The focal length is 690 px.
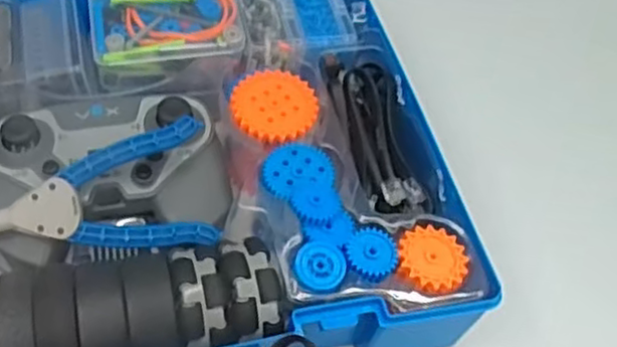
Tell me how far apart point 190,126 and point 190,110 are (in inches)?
1.31

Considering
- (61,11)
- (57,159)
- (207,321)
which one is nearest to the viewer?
(207,321)

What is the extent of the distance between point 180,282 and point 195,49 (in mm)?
155

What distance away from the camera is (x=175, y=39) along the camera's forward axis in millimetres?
418

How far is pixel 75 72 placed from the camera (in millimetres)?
403

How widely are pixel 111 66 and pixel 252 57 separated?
0.094m

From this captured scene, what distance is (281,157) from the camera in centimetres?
38.8

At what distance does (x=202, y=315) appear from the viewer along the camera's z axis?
0.330 metres

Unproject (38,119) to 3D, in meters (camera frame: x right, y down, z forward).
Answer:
(-0.159, -0.032, 0.387)

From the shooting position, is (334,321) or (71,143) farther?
(71,143)

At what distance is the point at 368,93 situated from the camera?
1.407 ft

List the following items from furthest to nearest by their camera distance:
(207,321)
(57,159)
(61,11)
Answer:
(61,11)
(57,159)
(207,321)

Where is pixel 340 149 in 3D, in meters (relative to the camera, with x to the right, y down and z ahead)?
(0.018, -0.014, 0.408)

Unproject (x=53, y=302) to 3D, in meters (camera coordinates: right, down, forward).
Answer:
(-0.121, 0.062, 0.316)

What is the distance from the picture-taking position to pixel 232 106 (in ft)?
1.324

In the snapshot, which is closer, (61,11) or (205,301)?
(205,301)

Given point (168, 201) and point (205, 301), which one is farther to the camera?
point (168, 201)

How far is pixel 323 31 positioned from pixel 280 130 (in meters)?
0.091

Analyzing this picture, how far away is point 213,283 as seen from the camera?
13.29 inches

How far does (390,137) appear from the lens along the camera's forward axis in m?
0.416

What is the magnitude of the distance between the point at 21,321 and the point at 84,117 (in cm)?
13.7

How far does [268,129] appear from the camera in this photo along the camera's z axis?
1.304 feet

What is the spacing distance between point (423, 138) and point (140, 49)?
17.7 centimetres
